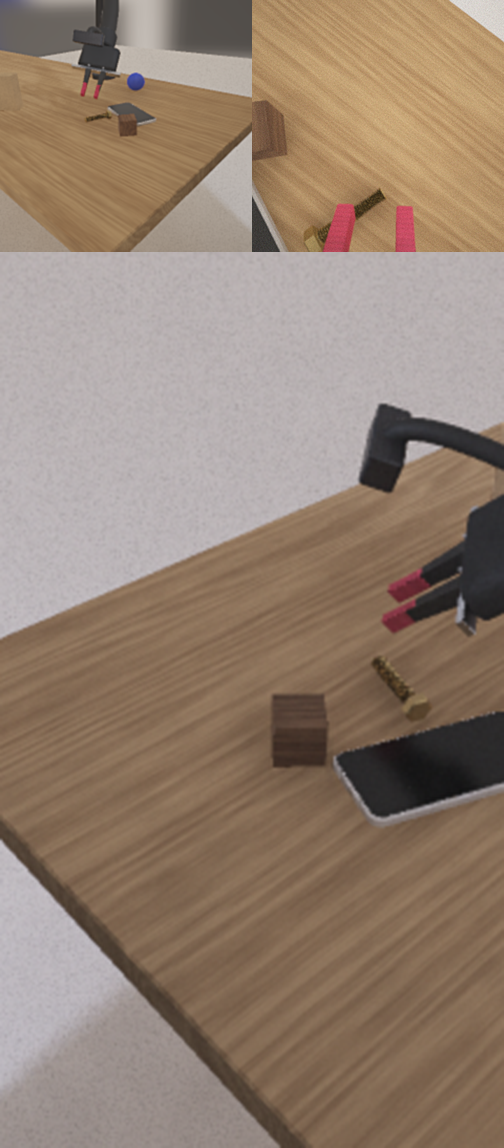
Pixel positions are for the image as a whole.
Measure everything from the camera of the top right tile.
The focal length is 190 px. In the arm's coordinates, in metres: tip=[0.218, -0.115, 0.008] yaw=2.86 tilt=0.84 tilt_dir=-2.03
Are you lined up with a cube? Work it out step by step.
Cube: at (253, 132)
Spot straight below the gripper: (369, 201)
Error right in the image ≈ -0.083 m
Error up in the image ≈ 0.045 m
Image right, in the arm's axes = (cos(yaw), sin(yaw)) = (cos(2.86), sin(2.86)) = (-0.961, 0.278)
Image up, in the arm's axes = (-sin(yaw), cos(yaw)) = (-0.278, -0.961)
Move = error right * image right + error up * image up = -0.083 * (-0.961, 0.278) + 0.045 * (-0.278, -0.961) = (0.067, -0.066) m
New position = tip + move = (0.218, -0.115) + (0.067, -0.066) = (0.285, -0.181) m
Length of the move = sqrt(0.067^2 + (-0.066)^2) = 0.094 m
Lined up (within 0.02 m)? 0.094 >= 0.02, so no
